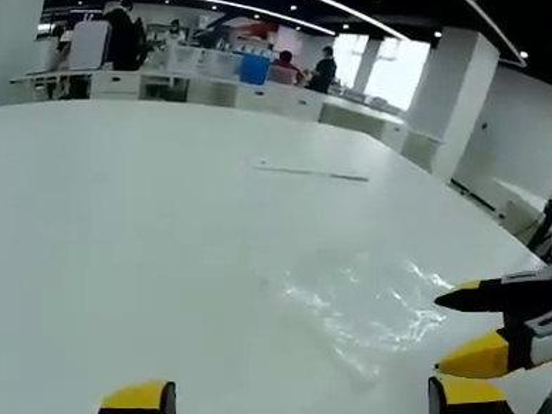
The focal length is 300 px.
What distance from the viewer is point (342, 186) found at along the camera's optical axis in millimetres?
614

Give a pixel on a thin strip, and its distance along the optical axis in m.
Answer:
(307,172), 0.639 m

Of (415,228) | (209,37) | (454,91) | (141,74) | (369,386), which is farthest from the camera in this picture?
(209,37)

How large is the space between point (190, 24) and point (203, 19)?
11.96 inches

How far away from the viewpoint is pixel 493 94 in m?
3.789

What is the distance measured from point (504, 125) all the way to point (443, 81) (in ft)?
4.410

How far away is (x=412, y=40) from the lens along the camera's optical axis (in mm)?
4584

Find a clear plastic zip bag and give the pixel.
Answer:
(352,306)

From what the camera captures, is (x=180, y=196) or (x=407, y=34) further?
(x=407, y=34)

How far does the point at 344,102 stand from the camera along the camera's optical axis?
10.601 feet

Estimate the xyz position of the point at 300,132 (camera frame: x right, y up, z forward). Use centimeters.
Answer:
(7.8, 25.4, 99.8)

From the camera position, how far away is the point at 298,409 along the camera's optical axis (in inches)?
7.00

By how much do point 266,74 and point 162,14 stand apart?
483.2 centimetres

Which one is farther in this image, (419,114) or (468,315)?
(419,114)

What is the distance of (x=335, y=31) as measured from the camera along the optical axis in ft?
20.393

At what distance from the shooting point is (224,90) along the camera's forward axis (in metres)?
2.646

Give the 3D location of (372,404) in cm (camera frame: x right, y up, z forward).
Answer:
(7.4, -15.3, 18.8)

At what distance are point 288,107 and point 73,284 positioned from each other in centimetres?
252.5

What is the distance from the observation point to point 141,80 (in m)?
1.952

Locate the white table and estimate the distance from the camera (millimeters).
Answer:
(65,230), 287 millimeters
